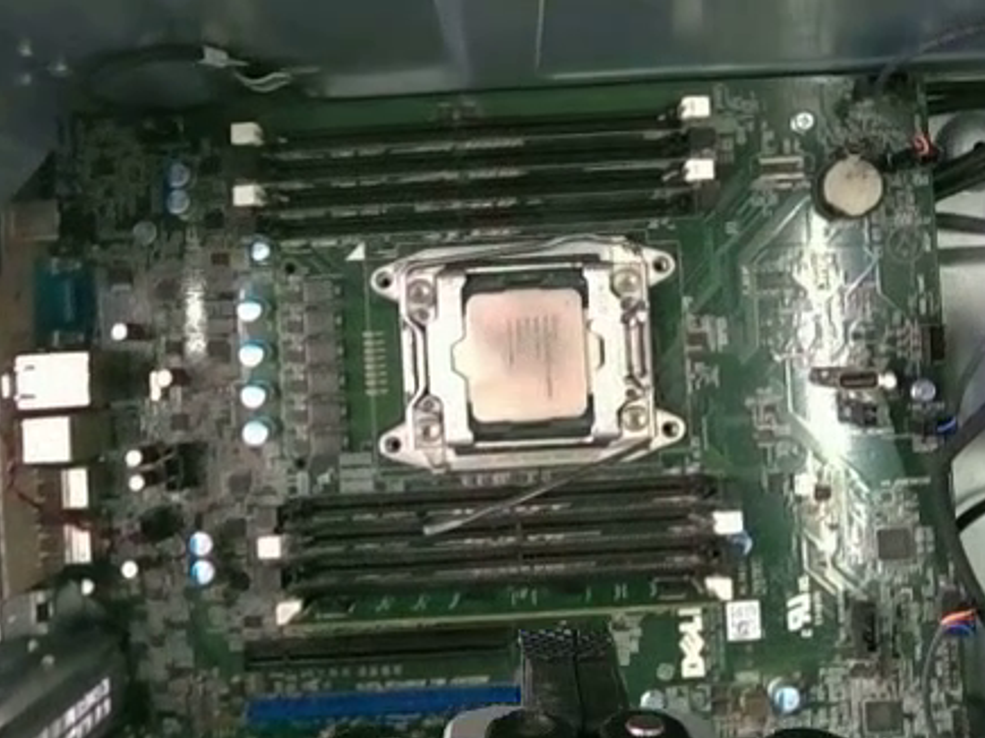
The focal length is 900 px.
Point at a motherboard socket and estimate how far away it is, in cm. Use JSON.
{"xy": [404, 284], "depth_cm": 30.2}
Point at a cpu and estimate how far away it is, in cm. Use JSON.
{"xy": [524, 352], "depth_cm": 29.8}
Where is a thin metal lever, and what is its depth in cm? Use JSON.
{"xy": [546, 490], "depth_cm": 30.2}
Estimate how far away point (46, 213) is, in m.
0.28
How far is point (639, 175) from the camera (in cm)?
30.5
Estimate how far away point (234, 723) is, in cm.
30.0
